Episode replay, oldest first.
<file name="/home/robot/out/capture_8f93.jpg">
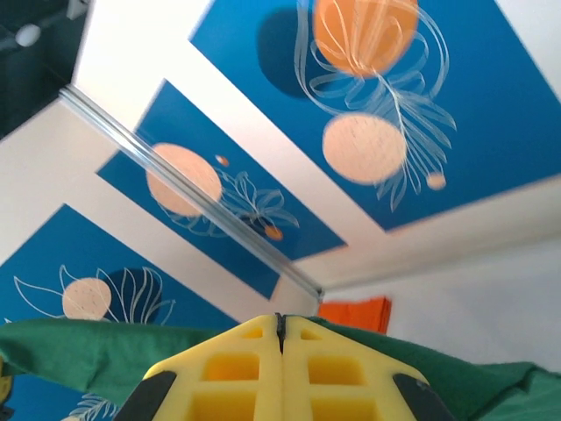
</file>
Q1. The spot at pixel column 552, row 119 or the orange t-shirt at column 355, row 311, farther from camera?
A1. The orange t-shirt at column 355, row 311 is more distant.

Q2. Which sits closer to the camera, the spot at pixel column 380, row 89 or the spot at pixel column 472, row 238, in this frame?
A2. The spot at pixel column 380, row 89, it seems.

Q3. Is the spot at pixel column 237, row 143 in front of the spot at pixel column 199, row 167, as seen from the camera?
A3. Yes

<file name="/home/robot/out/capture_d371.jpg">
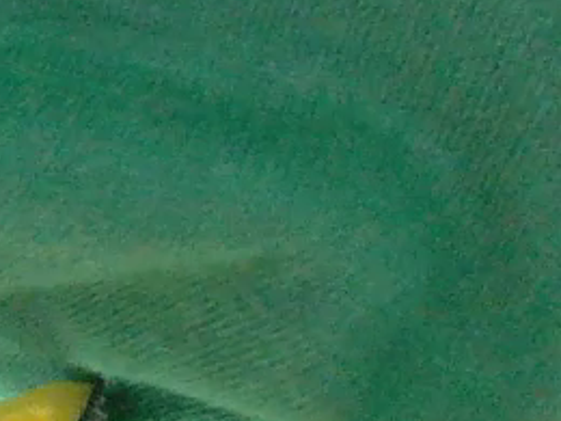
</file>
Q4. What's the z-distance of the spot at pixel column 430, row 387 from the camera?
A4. About 79 mm.

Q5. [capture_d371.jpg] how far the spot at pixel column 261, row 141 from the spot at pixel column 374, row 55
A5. I'd say 11 mm.

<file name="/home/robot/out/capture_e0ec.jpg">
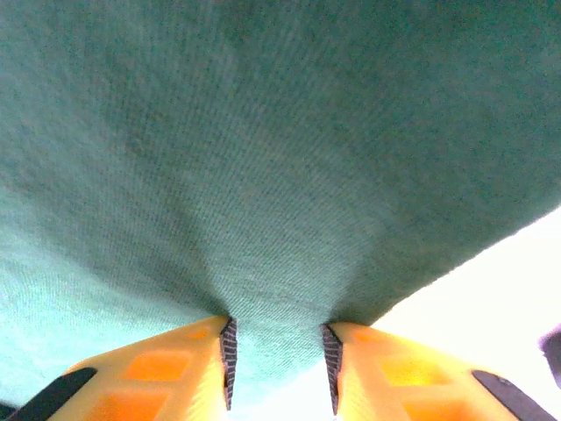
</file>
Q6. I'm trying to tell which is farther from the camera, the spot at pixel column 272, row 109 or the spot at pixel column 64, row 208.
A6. My answer is the spot at pixel column 64, row 208.

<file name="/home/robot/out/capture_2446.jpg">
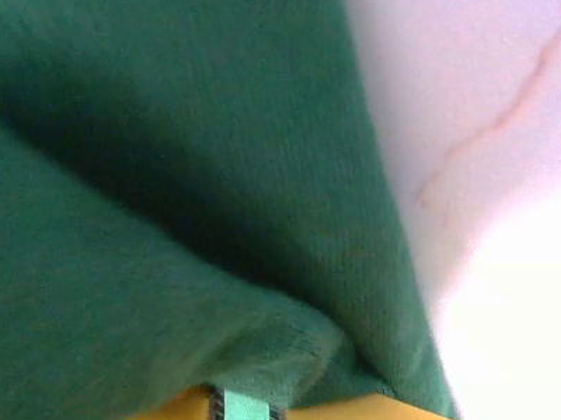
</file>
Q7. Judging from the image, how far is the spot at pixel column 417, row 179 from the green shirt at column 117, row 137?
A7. About 36 mm apart.

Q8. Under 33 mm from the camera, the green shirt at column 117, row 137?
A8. No

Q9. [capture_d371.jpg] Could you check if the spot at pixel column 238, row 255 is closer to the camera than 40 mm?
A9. No

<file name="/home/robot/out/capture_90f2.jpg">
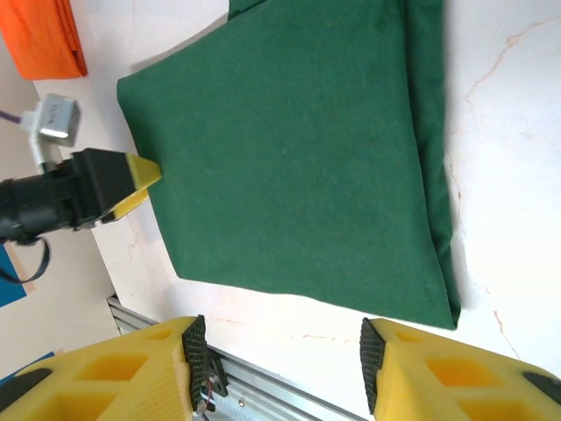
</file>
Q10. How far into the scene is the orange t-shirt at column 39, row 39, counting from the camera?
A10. Estimated at 462 mm.

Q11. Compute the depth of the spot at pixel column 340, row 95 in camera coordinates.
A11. Roughly 203 mm.

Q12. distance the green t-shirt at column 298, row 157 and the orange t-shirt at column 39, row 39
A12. That's roughly 449 mm.

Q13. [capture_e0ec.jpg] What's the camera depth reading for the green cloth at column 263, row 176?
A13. It's roughly 65 mm from the lens.

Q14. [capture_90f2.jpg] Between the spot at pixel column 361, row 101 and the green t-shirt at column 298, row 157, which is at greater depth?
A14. the green t-shirt at column 298, row 157

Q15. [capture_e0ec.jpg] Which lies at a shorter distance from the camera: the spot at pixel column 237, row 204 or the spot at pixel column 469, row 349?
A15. Closer: the spot at pixel column 237, row 204

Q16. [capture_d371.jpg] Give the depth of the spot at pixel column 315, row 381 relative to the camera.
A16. Maybe 78 mm.

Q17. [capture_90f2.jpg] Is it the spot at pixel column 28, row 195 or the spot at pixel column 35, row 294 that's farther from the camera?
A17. The spot at pixel column 35, row 294 is farther.

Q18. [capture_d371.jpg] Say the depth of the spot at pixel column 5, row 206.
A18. Roughly 69 mm.

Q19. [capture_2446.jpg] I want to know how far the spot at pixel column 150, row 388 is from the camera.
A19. The camera is 68 mm from the spot at pixel column 150, row 388.

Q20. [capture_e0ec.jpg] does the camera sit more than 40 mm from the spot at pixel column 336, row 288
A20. Yes

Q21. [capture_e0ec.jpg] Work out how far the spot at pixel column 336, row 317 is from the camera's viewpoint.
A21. Looks like 92 mm.

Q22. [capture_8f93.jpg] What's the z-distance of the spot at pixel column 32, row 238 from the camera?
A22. Approximately 749 mm.

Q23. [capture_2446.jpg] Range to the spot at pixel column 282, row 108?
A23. The camera is 61 mm from the spot at pixel column 282, row 108.

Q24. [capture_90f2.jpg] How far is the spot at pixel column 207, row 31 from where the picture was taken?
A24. About 270 mm.

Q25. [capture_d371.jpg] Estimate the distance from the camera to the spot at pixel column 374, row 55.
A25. Close to 65 mm.

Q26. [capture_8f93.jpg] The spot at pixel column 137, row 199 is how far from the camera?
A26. The camera is 920 mm from the spot at pixel column 137, row 199.

